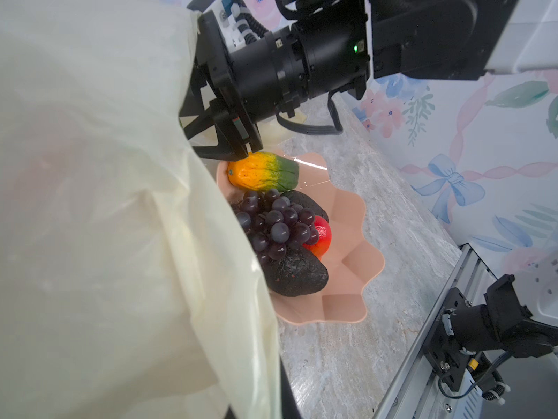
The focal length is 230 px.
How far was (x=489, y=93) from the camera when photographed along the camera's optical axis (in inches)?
22.17

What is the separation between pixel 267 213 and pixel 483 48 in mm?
192

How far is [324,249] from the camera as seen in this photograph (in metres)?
0.304

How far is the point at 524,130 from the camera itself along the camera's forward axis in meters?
0.537

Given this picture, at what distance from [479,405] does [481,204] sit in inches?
16.84

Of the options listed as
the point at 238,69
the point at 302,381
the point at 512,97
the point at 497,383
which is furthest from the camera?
the point at 512,97

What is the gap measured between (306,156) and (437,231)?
42.7 centimetres

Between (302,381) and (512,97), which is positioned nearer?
(302,381)

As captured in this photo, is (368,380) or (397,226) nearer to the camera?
(368,380)

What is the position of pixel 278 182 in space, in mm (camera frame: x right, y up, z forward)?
(-2, 33, 308)

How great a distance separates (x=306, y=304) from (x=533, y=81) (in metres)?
0.644

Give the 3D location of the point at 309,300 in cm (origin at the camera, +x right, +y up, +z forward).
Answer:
(3.6, -10.4, 28.5)

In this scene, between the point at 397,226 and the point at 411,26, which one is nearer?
the point at 411,26

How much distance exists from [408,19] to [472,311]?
437 mm

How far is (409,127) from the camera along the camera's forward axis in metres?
0.693

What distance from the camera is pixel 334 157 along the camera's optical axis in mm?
536

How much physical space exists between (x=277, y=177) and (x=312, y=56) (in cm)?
14.7

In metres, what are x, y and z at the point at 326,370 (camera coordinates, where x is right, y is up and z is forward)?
(0.059, -0.187, 0.291)

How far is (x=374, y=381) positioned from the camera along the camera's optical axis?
0.317 metres

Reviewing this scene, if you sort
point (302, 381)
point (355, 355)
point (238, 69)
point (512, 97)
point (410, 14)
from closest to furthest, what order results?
point (410, 14), point (238, 69), point (302, 381), point (355, 355), point (512, 97)

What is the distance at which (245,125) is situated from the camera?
19.8 cm

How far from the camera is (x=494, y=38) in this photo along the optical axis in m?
0.147

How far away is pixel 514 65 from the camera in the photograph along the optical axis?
0.154 m
